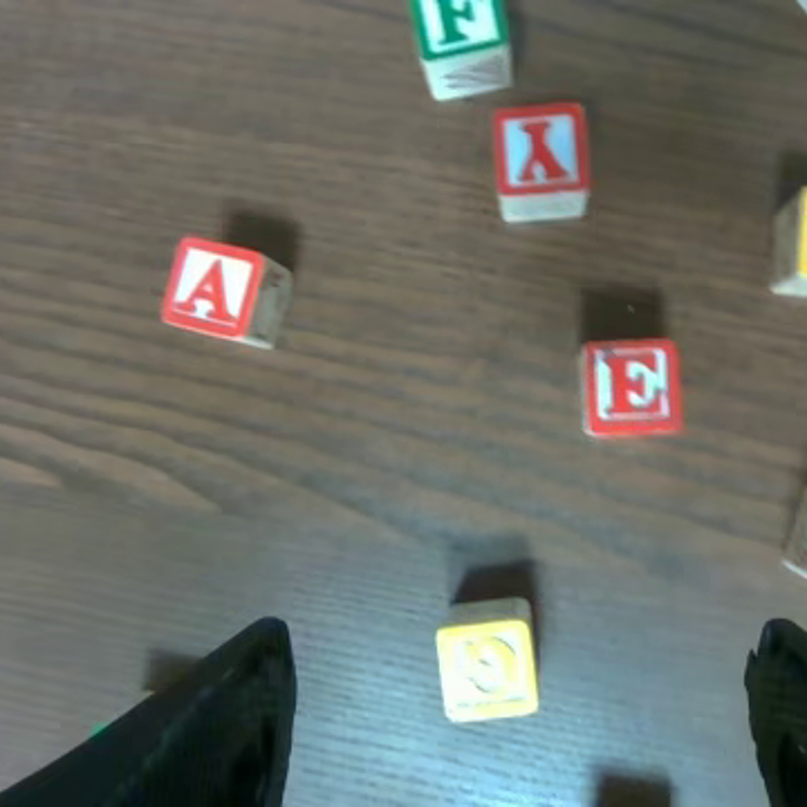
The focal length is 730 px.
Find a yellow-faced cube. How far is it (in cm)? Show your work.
Position in the image: (487, 635)
Edges: (441, 665), (535, 655)
Apparent size = sqrt((535 - 441)^2 + (665 - 655)^2) = 95 px
Actual size ≈ 3.1 cm
Distance = focal length * actual size / apparent size = 730 * 3.1 / 95 = 23.8 cm
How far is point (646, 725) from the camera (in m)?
0.26
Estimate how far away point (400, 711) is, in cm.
26.6
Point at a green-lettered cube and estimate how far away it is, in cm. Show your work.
Position in the image: (456, 36)
Edges: (421, 52), (507, 36)
Apparent size = sqrt((507 - 421)^2 + (52 - 36)^2) = 87 px
Actual size ≈ 2.9 cm
Distance = focal length * actual size / apparent size = 730 * 2.9 / 87 = 24.3 cm
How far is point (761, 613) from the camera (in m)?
0.26
